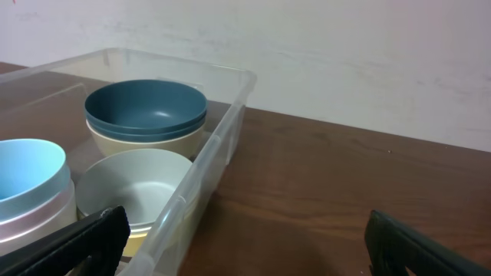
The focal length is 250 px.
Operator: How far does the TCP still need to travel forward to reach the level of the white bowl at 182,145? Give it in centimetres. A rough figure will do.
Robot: 22 centimetres.
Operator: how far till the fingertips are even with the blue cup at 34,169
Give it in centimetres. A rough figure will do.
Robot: 11 centimetres.
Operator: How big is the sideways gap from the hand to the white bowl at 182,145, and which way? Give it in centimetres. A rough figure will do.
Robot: Left: 8 centimetres.
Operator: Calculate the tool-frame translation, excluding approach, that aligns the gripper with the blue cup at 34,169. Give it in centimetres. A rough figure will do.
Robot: Left: 18 centimetres, down: 4 centimetres.
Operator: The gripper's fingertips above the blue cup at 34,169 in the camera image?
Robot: No.
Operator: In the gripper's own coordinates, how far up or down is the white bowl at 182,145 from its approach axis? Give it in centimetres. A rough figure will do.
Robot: Down: 7 centimetres.
